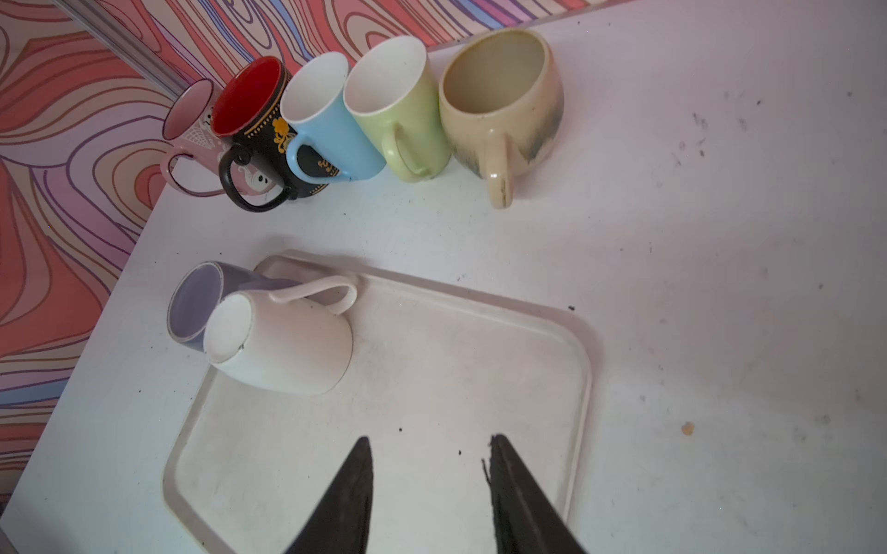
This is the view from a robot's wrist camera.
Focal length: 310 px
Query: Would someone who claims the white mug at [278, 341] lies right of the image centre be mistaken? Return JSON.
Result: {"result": "yes"}
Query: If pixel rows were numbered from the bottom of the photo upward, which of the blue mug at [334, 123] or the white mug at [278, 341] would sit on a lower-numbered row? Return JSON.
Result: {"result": "the white mug"}
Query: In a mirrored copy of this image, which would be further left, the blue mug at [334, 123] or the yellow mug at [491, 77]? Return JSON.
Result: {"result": "the yellow mug"}
